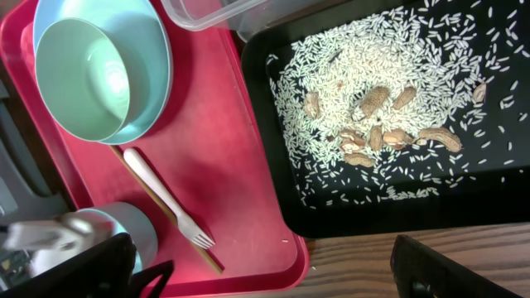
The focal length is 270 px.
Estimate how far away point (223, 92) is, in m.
0.276
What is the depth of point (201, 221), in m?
0.328
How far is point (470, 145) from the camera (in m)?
0.222
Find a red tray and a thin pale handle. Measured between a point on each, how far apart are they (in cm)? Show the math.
Red tray: pixel (201, 148), depth ≈ 30.0 cm
Thin pale handle: pixel (133, 158), depth ≈ 32.4 cm
Offset in the image plane ≈ 8.9 cm
Depth offset = 32.4 - 30.0 = 2.4 cm
Total distance = √(offset in the image plane² + depth offset²) = √(8.9² + 2.4²) = 9.2 cm
